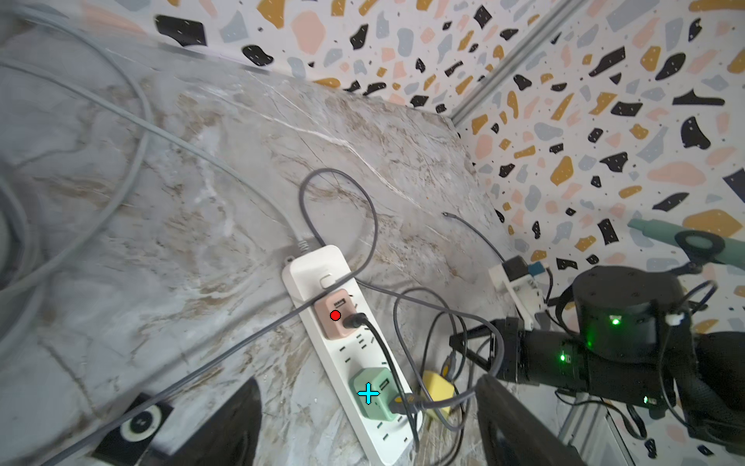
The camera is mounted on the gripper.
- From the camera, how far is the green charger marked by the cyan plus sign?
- approx. 251 mm
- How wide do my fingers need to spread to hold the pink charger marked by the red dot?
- approx. 42 mm
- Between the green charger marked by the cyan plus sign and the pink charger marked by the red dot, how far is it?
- approx. 78 mm
